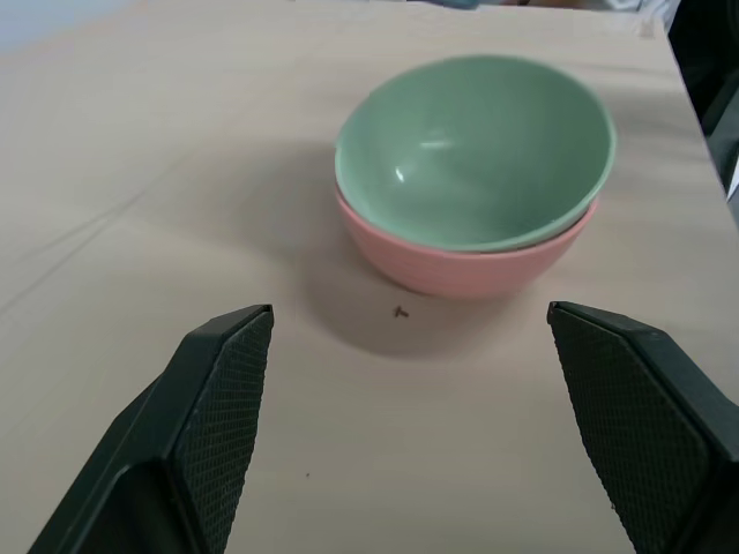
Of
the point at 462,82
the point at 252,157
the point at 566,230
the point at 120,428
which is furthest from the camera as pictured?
the point at 252,157

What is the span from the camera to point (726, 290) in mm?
241

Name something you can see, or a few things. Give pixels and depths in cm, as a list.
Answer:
- small salmon-pink bowl [462,262]: 19.3 cm

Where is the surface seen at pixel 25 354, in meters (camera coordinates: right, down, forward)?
(-0.181, 0.040, 0.237)

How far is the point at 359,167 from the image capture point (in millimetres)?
257

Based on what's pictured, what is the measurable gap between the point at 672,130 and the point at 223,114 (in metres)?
0.39

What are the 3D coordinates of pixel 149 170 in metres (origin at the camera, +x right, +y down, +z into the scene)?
(-0.174, -0.086, 0.357)

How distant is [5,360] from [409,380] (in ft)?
0.69

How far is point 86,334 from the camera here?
9.63 inches

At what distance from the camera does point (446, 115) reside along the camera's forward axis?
0.921 ft

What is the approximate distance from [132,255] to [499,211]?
0.752 ft

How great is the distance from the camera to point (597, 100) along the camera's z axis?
23.2 cm

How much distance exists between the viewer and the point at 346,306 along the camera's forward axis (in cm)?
24.7

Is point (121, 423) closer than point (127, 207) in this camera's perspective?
Yes

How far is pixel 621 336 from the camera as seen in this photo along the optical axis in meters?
0.08

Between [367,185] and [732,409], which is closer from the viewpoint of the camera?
[732,409]

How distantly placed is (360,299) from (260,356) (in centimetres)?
15.6

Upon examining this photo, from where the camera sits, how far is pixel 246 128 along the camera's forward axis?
0.40 m
